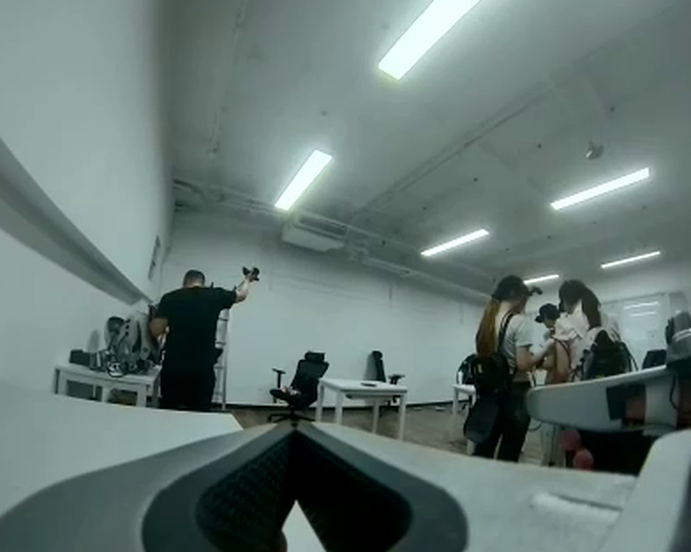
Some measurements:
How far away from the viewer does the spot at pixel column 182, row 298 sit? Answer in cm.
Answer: 151.1 centimeters
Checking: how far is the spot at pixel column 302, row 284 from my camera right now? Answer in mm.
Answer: 4354 millimeters
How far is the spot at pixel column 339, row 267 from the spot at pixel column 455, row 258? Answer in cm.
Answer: 289.4 centimeters
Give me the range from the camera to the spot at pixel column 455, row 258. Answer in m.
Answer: 6.060 meters
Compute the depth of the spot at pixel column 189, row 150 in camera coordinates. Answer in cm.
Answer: 257.8 centimeters
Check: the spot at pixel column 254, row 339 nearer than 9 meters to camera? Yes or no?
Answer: Yes
